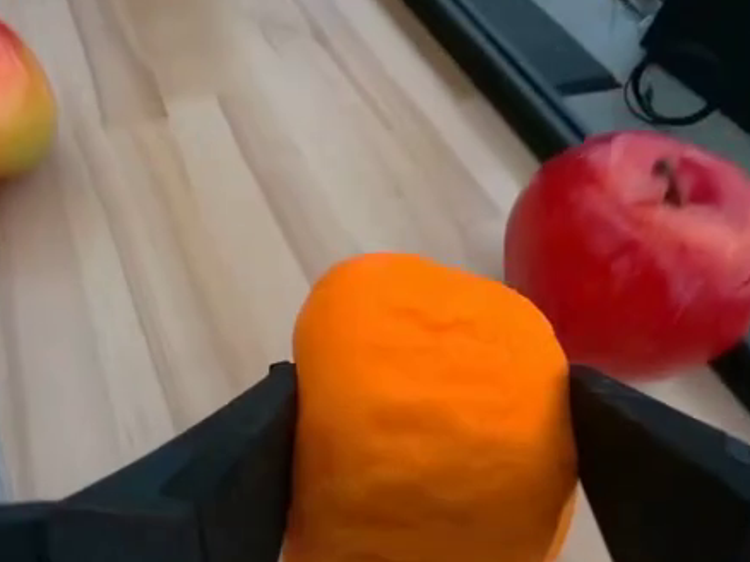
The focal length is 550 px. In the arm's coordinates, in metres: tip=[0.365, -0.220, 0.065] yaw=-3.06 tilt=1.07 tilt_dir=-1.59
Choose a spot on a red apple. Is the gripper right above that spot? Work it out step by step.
Red apple: at (641, 245)
Spot straight below the gripper: (440, 384)
Gap right in the picture ≈ 0.059 m
Gap up in the picture ≈ 0.050 m
Picture right, in the arm's axes = (cos(yaw), sin(yaw)) = (cos(-3.06), sin(-3.06)) = (-0.997, -0.082)
Picture up, in the arm's axes = (-sin(yaw), cos(yaw)) = (0.082, -0.997)
Move = gap right · picture right + gap up · picture up = 0.059 · (-0.997, -0.082) + 0.050 · (0.082, -0.997) = (-0.055, -0.055) m
Target = tip + move = (0.365, -0.220) + (-0.055, -0.055) = (0.310, -0.275) m
Distance to move = √((-0.055)² + (-0.055)²) = 0.078 m
Lined up (within 0.02 m)? 0.078 ≥ 0.02, so no
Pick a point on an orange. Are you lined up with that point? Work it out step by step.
Orange: at (427, 406)
Spot straight below the gripper: (440, 384)
Gap right in the picture ≈ -0.007 m
Gap up in the picture ≈ -0.013 m
Picture right, in the arm's axes = (cos(yaw), sin(yaw)) = (cos(-3.06), sin(-3.06)) = (-0.997, -0.082)
Picture up, in the arm's axes = (-sin(yaw), cos(yaw)) = (0.082, -0.997)
Move = gap right · picture right + gap up · picture up = -0.007 · (-0.997, -0.082) + (-0.013) · (0.082, -0.997) = (0.006, 0.014) m
Target = tip + move = (0.365, -0.220) + (0.006, 0.014) = (0.371, -0.206) m
Distance to move = √(0.006² + 0.014²) = 0.015 m
Lined up (within 0.02 m)? 0.015 < 0.02, so yes
